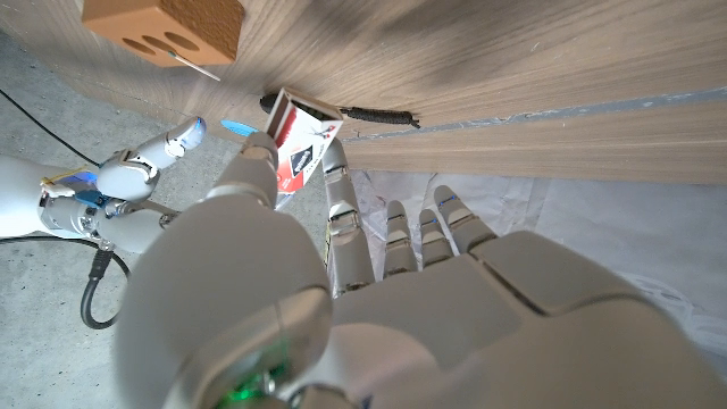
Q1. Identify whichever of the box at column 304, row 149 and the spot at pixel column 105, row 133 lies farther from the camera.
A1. spot at pixel column 105, row 133

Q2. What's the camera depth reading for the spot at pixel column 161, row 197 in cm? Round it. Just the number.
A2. 79

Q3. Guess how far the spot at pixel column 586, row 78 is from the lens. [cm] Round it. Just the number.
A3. 18

